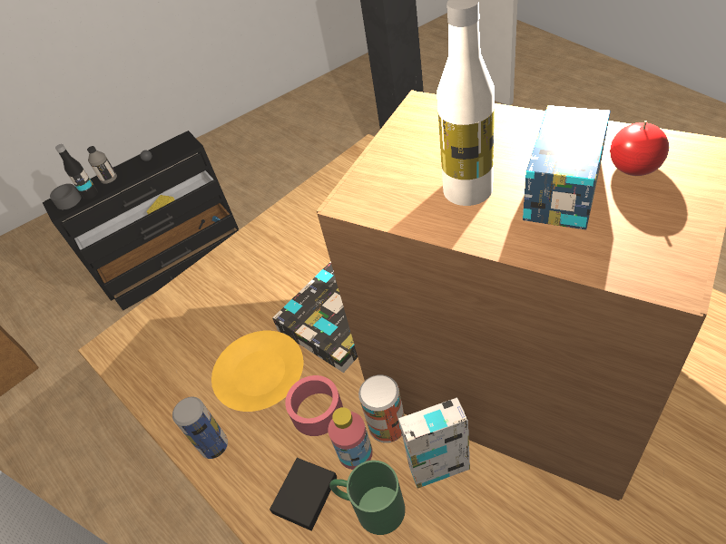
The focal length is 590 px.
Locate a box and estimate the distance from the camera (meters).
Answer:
(303, 493), 0.962 meters

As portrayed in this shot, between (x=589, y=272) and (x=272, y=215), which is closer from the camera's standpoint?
(x=589, y=272)

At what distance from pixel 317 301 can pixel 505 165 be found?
56.5 centimetres

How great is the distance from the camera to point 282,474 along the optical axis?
101.2 centimetres

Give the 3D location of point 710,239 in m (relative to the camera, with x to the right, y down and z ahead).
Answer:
(0.362, -0.034, 0.616)

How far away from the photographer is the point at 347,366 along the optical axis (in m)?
1.129

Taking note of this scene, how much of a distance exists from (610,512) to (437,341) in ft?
1.271

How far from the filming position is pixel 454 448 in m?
0.895

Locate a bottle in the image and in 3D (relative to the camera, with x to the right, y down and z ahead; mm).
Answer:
[466, 111], at (106, -166, 608)

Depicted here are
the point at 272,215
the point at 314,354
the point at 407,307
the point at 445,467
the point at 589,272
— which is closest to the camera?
the point at 589,272

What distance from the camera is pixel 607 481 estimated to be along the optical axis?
876mm

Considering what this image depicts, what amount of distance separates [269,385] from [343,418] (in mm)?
261

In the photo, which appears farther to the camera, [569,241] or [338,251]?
[338,251]

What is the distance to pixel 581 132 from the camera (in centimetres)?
64.9

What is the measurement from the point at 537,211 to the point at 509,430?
1.311 feet

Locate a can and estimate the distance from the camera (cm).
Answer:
[382, 407], 93.3 cm

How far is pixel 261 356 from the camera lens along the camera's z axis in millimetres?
1179

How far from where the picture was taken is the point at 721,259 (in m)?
2.245

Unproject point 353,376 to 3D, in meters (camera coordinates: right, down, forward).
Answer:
(-0.018, 0.199, 1.121)

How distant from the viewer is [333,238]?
29.93 inches
